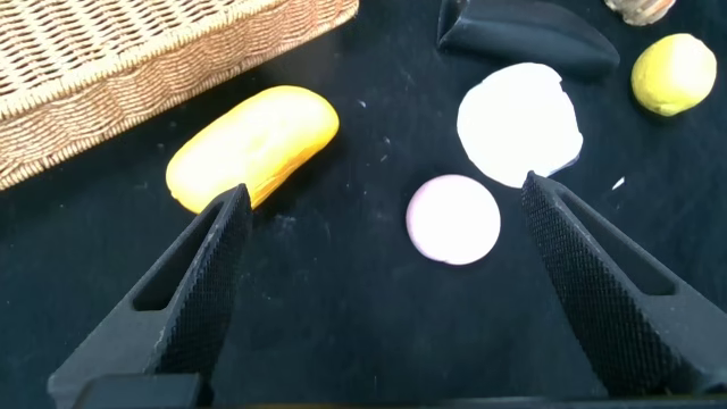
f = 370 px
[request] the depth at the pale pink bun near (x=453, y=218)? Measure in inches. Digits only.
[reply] 10.3
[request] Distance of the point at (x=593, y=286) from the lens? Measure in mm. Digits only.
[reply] 91
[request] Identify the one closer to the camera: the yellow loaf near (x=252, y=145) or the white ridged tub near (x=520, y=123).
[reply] yellow loaf
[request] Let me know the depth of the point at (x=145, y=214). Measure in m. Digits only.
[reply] 0.244
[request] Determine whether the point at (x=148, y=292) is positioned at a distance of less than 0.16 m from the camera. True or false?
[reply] true
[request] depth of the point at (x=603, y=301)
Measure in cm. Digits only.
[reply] 8.7
